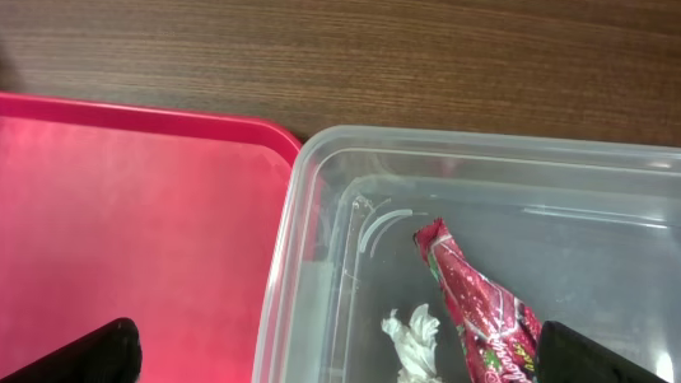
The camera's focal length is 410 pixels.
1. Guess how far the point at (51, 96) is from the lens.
29.4 cm
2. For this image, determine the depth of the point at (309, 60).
27.3 cm
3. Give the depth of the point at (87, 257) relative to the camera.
27.0 cm
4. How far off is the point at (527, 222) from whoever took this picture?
23.5 cm
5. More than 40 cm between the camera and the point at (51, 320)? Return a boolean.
false
